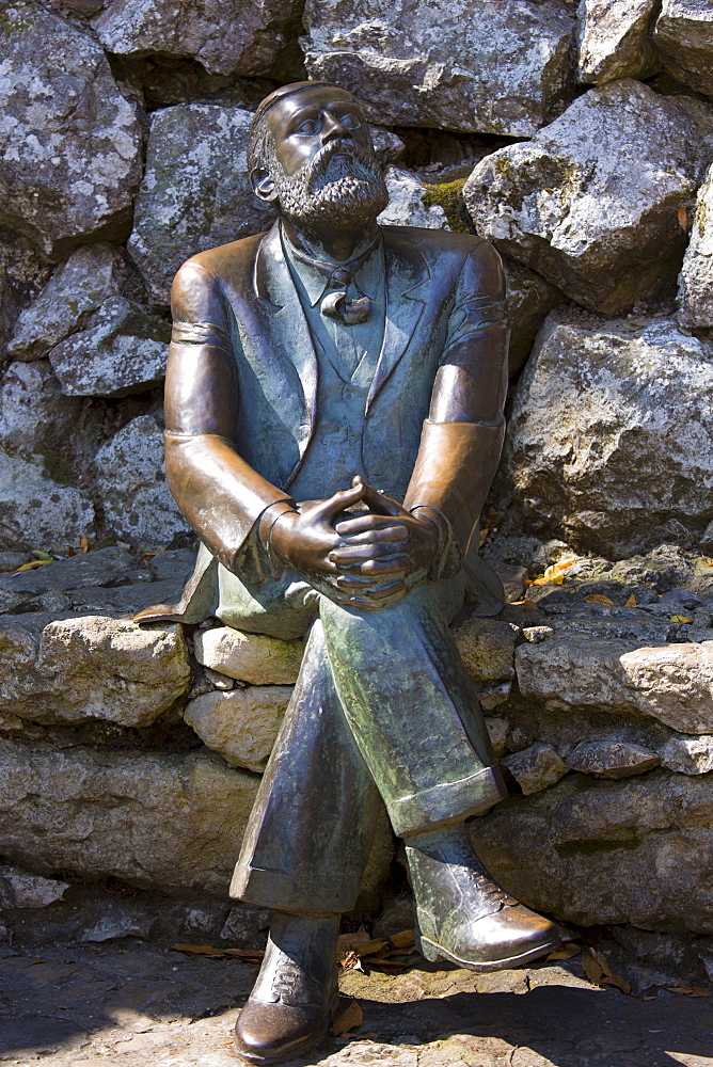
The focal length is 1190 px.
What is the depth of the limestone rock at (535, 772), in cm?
309.0
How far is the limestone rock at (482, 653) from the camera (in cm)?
310.5
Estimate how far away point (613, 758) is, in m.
2.99
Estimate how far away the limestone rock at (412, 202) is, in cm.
396.1
